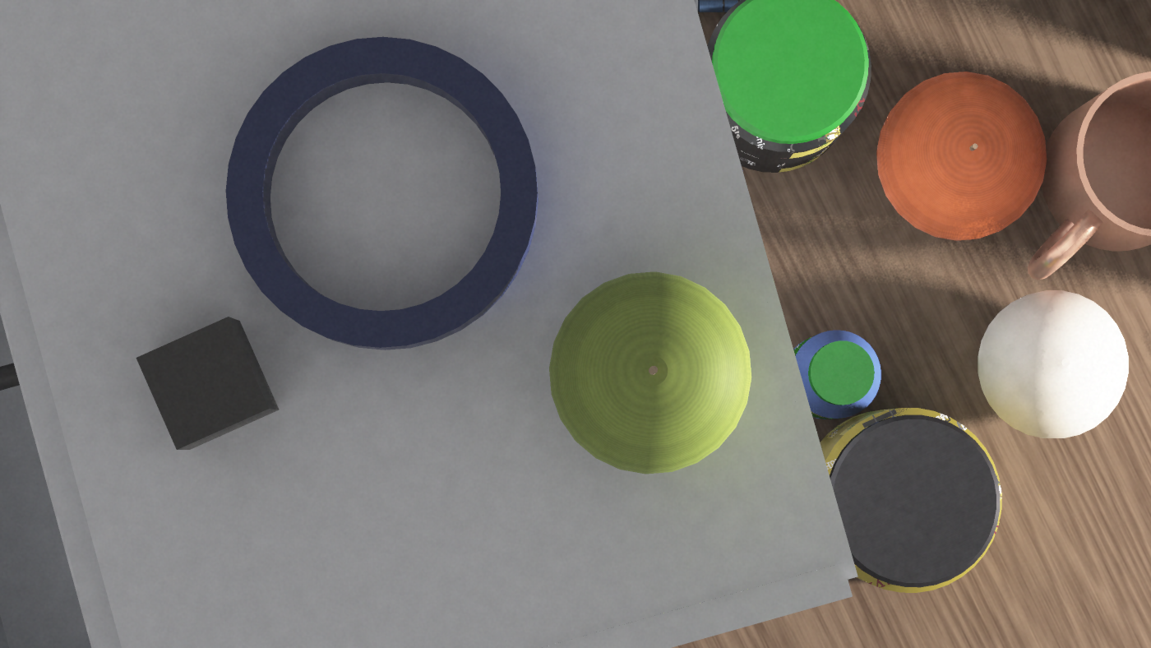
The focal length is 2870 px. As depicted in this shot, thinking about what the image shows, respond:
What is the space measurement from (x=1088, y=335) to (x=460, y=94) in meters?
0.54

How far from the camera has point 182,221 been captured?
0.94m

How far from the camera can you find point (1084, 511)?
143.1 cm

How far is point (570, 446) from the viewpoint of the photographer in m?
0.94

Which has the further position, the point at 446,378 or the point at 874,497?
the point at 874,497

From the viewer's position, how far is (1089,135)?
1435 millimetres

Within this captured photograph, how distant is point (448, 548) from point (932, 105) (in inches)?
20.36

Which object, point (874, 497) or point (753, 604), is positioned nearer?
point (753, 604)

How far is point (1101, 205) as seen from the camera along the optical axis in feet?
4.38

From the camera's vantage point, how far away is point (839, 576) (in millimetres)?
935

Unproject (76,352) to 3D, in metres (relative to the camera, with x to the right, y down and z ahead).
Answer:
(-0.163, 0.009, 0.938)

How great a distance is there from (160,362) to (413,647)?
125mm

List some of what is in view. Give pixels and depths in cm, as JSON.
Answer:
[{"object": "jar", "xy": [912, 497], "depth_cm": 131.4}]

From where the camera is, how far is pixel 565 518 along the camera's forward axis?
936mm

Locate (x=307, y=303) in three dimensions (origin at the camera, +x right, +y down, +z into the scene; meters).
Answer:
(-0.085, -0.007, 0.914)

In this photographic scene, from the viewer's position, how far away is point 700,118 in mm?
941

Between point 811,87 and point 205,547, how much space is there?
47.6 cm
